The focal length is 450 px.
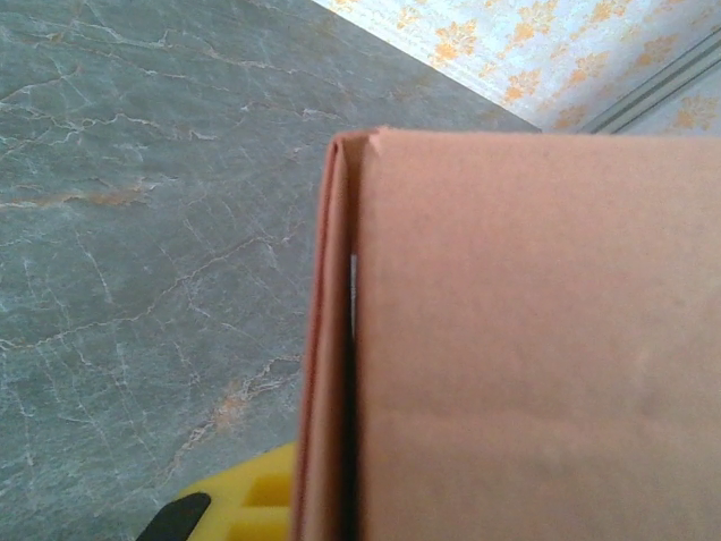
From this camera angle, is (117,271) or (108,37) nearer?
(117,271)

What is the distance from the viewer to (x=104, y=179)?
18.5 cm

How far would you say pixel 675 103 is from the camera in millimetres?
633

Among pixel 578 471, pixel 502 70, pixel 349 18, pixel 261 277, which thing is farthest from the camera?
pixel 502 70

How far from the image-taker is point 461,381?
1.35 inches

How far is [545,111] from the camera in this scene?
64.5 centimetres

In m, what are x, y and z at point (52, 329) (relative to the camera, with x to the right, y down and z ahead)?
(-0.103, 0.020, 0.147)

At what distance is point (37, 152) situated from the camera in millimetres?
173

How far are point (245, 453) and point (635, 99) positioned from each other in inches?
28.93

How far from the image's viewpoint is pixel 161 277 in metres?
0.181

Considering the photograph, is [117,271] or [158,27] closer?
[117,271]

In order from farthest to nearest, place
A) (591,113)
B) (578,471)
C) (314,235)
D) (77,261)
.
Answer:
(591,113)
(314,235)
(77,261)
(578,471)

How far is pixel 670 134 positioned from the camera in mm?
639

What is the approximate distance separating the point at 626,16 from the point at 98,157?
0.595m

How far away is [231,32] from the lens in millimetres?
294

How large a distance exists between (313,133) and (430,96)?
0.687 feet

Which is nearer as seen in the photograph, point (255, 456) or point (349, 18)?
point (255, 456)

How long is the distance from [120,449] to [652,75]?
2.544ft

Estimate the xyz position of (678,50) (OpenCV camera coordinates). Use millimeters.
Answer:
(429, -297, 604)

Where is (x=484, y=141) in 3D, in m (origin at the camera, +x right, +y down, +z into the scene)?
(0.011, -0.012, 0.040)

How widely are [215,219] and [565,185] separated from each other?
0.640 ft

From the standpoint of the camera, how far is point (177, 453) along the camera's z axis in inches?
6.02

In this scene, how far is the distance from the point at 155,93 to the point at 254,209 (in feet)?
0.254
